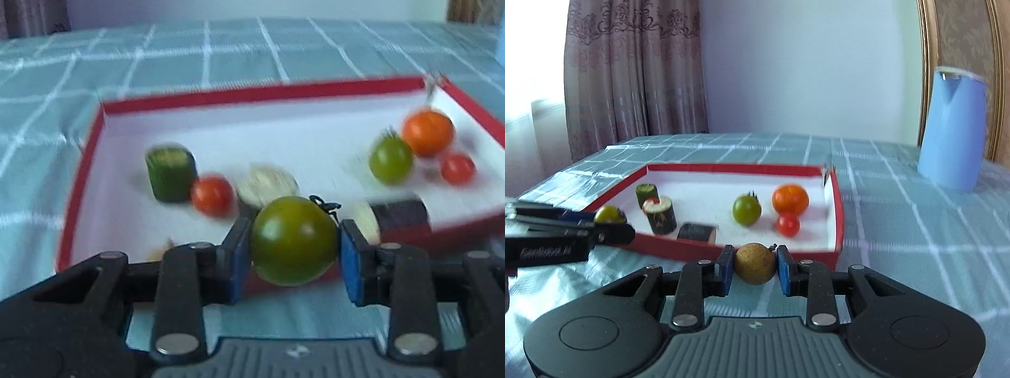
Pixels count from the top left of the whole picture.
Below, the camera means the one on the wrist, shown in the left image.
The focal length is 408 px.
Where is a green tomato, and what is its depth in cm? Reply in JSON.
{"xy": [294, 241], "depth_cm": 13.5}
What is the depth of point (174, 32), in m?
0.601
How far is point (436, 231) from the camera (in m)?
0.205
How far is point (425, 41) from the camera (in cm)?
63.6
